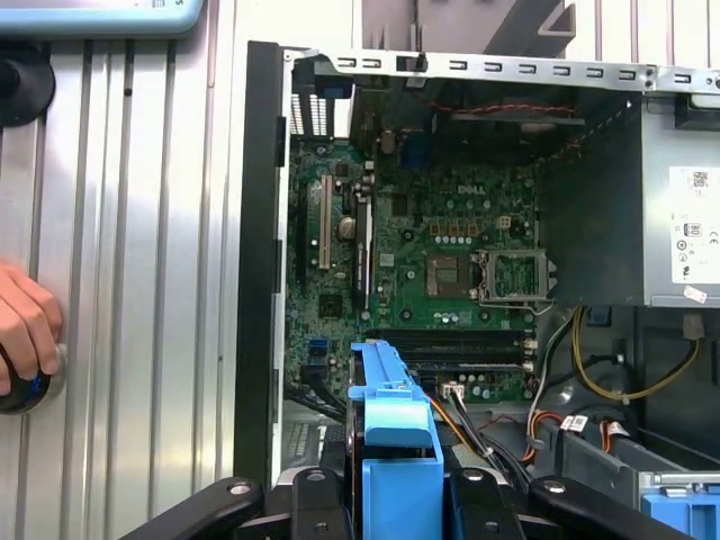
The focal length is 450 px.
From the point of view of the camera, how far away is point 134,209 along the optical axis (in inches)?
16.93

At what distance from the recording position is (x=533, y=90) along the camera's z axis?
0.283m

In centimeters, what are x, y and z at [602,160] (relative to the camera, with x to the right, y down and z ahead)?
(18.7, -8.8, 33.8)

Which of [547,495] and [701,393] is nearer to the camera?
[547,495]

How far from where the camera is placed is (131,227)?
0.429 m

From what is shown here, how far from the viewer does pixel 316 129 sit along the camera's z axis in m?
0.397

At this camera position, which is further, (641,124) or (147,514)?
(147,514)

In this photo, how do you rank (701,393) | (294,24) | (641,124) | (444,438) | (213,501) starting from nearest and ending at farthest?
1. (213,501)
2. (444,438)
3. (641,124)
4. (701,393)
5. (294,24)

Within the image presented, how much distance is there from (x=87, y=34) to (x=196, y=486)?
43.7cm

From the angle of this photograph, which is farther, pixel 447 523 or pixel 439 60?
pixel 439 60

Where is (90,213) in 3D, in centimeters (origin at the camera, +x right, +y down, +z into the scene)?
(-25.8, -6.0, 42.8)

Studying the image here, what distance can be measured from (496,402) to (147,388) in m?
0.332

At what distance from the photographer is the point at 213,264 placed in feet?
1.416

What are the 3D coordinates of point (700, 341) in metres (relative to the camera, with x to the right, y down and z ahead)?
(0.276, 0.053, 0.355)

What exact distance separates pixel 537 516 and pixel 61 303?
1.487 feet

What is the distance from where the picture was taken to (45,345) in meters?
0.387

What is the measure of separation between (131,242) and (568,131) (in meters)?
0.390

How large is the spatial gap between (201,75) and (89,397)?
0.330 m

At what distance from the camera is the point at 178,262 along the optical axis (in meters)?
0.429

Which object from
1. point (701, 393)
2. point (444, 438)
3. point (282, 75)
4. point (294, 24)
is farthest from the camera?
point (294, 24)

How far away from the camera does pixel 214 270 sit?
1.414ft

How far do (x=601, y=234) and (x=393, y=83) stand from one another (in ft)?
0.636

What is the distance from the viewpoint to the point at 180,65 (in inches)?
17.34
